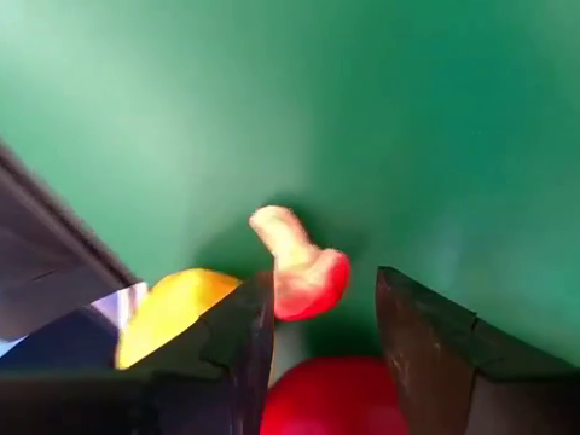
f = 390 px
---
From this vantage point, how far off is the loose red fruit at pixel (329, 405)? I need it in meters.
0.116 m
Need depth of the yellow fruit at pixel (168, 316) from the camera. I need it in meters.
0.118 m
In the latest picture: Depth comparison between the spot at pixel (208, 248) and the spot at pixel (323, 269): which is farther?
the spot at pixel (208, 248)
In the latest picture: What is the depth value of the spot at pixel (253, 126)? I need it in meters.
0.112 m
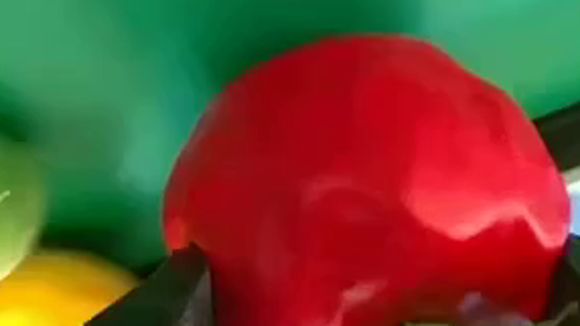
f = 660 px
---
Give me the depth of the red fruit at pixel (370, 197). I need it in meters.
0.088 m
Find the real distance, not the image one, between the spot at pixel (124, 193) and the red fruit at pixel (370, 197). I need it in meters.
0.079 m
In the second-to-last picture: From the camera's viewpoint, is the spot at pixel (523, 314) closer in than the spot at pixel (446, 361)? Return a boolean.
false
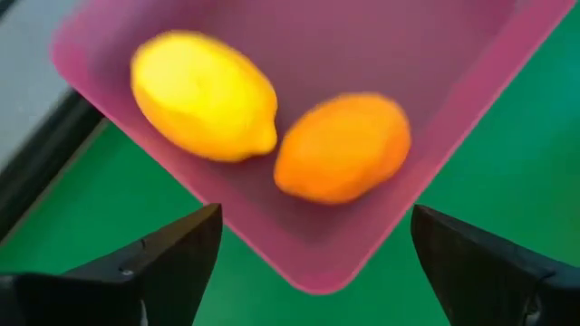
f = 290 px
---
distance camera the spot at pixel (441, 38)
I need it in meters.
0.211 m
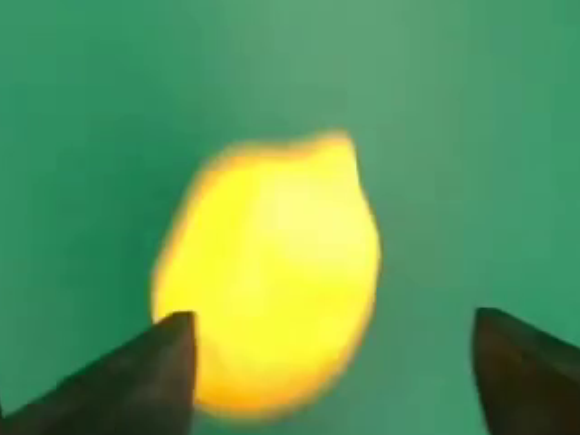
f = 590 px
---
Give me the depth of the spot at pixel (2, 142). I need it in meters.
0.160 m
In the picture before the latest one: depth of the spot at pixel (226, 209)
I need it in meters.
0.158 m
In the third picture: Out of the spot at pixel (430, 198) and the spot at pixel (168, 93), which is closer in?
the spot at pixel (168, 93)
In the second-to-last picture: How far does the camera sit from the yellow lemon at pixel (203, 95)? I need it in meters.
0.154 m
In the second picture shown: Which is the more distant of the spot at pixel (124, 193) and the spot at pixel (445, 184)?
the spot at pixel (124, 193)
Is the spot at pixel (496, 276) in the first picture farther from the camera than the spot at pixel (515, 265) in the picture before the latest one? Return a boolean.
true
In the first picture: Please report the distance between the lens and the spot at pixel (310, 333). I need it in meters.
0.154 m
